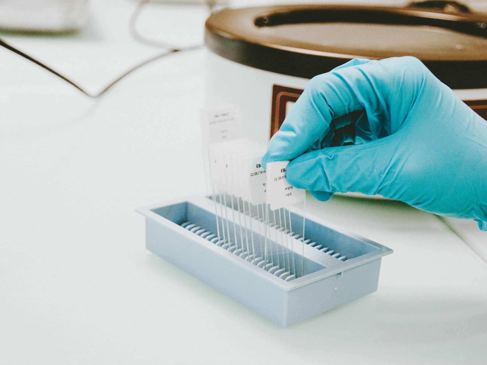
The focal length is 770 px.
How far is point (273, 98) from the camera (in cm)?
54.7
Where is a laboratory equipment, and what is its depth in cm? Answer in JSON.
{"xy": [254, 282], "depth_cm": 41.7}
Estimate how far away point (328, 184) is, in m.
0.426
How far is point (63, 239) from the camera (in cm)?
50.1
